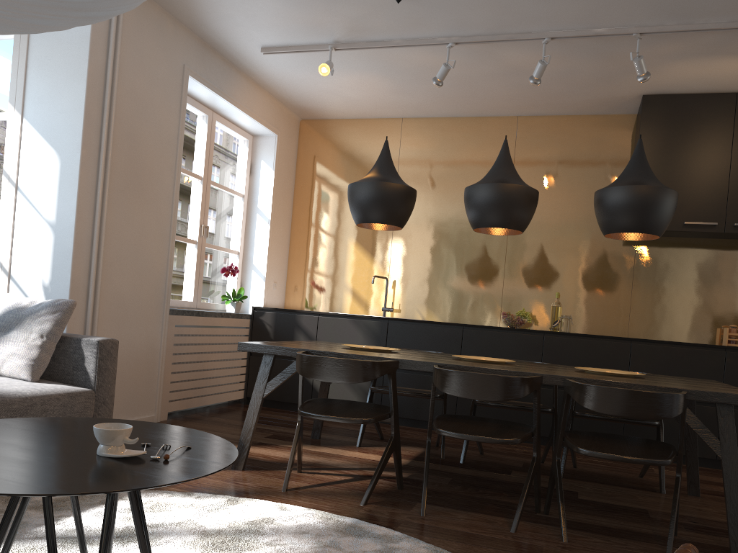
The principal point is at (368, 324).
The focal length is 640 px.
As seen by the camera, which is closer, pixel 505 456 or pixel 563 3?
pixel 563 3

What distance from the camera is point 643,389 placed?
2.80m

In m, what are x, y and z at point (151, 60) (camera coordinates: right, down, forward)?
(-1.42, -1.73, 4.17)

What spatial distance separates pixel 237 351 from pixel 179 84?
2250 millimetres

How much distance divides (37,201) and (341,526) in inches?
105

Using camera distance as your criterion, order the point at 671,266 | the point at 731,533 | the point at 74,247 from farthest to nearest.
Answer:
the point at 671,266 → the point at 74,247 → the point at 731,533

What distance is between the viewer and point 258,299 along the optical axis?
594 cm

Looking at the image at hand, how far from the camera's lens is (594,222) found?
5.49 metres

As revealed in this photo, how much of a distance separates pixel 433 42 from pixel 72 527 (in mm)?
3635

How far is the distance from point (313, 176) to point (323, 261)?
2.83ft

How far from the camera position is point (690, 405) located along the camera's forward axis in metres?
3.64

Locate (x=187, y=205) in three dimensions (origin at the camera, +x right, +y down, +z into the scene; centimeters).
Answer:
(-1415, -925, 4957)

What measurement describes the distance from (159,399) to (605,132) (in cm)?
425

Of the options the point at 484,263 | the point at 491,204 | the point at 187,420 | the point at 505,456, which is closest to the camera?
the point at 491,204

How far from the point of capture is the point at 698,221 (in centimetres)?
482

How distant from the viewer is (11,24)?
1.49 meters

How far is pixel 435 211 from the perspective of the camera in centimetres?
592

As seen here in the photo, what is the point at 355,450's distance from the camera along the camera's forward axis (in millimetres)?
4153

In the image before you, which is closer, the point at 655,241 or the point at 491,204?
the point at 491,204

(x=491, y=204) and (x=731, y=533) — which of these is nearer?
(x=731, y=533)

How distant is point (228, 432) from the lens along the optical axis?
173 inches

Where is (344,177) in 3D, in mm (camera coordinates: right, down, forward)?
(-242, -1431, 6203)

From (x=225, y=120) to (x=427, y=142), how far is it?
1.84 metres
